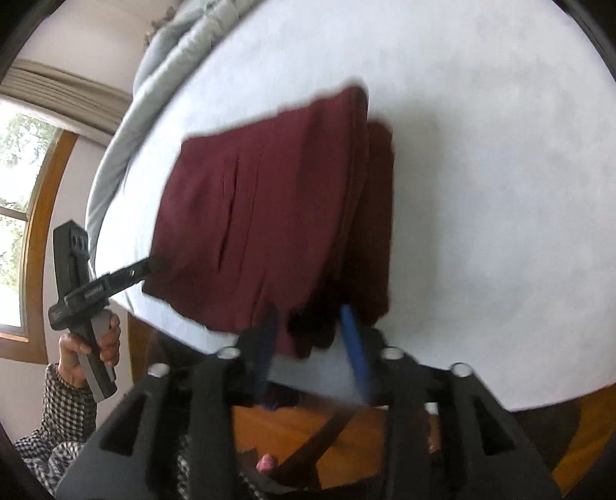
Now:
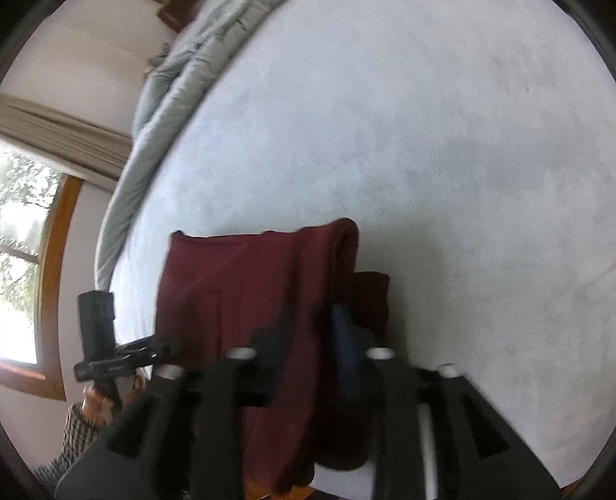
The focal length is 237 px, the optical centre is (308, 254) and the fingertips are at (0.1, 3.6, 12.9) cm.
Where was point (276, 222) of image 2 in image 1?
[290, 103]
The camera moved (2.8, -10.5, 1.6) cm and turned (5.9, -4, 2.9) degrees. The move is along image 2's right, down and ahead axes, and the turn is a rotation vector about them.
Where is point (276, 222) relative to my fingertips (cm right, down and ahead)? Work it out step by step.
In image 1: (290, 103)
Lens distortion: too large to triangulate
Depth ≈ 26.1 cm
Right of the camera = (x - centre x) × depth / focal length = (276 - 308) × 26.1 / 237 = -3.5 cm
Down from the camera = (y - centre y) × depth / focal length = (222 - 254) × 26.1 / 237 = -3.5 cm
From the fingertips = (right, down, depth) - fingertips = (-3.5, -3.5, 26.1) - (0.1, 3.6, 12.9) = (-3.6, -7.1, 13.2) cm
Is that point where the fingertips would close? no
